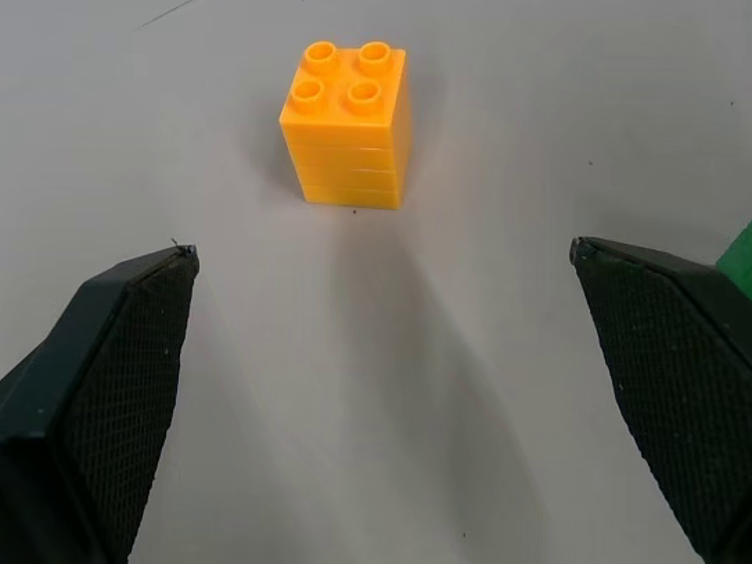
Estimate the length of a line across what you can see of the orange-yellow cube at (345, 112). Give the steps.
Actual size ≈ 4.6 cm
Endpoints: (343, 205), (347, 48)
Size in pixels = √((347 − 343)² + (205 − 48)²) = 157 px
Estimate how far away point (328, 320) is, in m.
0.152
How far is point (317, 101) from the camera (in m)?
0.147
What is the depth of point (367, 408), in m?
0.135
